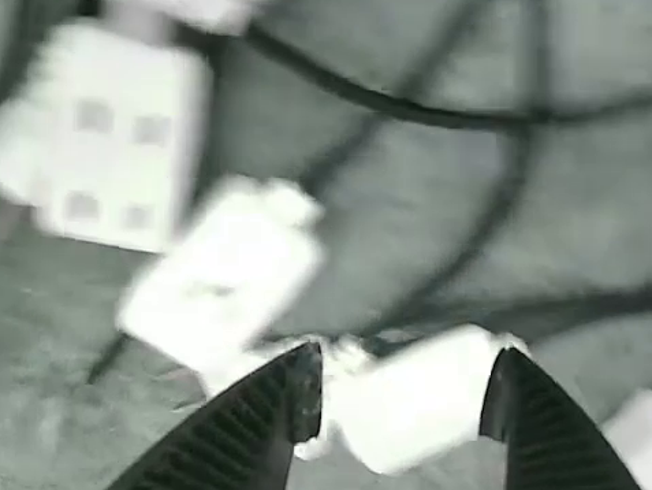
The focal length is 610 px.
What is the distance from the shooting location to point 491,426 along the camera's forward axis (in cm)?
11.8

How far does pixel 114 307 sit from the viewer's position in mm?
193

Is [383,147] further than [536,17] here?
Yes

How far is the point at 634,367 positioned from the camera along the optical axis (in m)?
0.19

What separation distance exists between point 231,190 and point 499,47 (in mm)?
75

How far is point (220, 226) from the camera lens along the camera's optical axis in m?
0.16

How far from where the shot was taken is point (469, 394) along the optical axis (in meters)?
0.17

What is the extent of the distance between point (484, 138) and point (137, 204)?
90 millimetres

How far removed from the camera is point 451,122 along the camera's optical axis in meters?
0.16

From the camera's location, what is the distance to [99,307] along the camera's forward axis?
19.3 cm

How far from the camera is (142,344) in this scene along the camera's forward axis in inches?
7.82

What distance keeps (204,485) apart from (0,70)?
0.12 m

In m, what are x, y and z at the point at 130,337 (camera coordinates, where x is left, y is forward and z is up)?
(0.061, 0.197, -0.029)

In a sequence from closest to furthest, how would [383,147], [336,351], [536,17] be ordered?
[536,17], [383,147], [336,351]

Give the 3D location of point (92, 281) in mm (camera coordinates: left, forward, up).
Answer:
(69, 189, -11)

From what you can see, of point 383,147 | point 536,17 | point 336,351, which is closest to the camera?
point 536,17

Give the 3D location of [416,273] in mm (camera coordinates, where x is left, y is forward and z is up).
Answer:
(-27, 180, -8)

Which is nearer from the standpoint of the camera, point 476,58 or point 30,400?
point 476,58

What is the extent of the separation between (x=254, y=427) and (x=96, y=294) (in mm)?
106

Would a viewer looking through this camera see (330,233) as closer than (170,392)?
Yes

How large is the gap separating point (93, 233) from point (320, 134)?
6.2 cm

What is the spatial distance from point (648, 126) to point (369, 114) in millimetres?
70

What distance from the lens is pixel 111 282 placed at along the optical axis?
0.620ft
